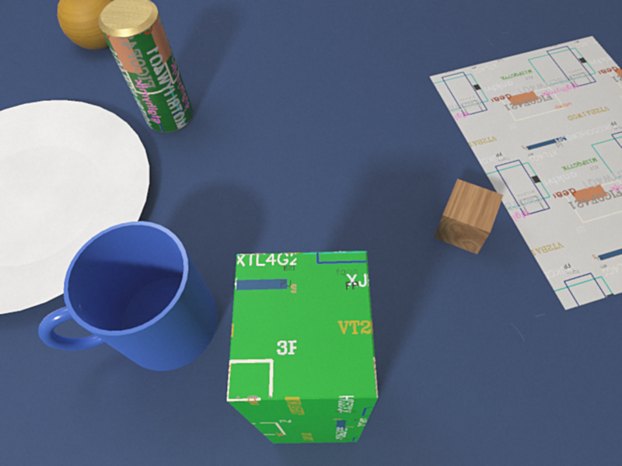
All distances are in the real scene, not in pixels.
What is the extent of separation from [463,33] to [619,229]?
29.7 centimetres

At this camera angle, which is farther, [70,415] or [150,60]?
[150,60]

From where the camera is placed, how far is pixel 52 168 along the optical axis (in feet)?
1.680

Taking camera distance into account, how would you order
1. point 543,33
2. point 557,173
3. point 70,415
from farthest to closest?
point 543,33 → point 557,173 → point 70,415

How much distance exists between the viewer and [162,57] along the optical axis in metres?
0.455

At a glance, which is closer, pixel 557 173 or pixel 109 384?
pixel 109 384

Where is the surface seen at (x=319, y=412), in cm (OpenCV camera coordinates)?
(0.4, 8.9, 24.1)

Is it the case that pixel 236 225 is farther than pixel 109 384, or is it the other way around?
pixel 236 225

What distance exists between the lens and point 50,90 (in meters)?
0.573

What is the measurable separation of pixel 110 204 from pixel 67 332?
0.422ft

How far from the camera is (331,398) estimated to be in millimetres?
209

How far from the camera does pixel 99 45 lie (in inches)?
22.76

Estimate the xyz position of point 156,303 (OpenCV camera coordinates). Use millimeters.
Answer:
(-139, 63, 434)

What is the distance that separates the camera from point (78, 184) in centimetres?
50.1

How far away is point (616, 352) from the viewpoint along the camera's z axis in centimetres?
40.2

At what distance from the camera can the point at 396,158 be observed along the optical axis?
0.506 m

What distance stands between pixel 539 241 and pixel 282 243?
0.792 ft

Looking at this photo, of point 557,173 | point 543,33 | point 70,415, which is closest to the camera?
point 70,415

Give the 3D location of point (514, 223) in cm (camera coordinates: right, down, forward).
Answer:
(19.5, -0.9, 46.4)

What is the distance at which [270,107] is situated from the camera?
0.547 m

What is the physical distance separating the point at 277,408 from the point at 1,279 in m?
0.347

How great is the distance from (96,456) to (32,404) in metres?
0.073

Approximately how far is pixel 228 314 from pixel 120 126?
0.246 metres
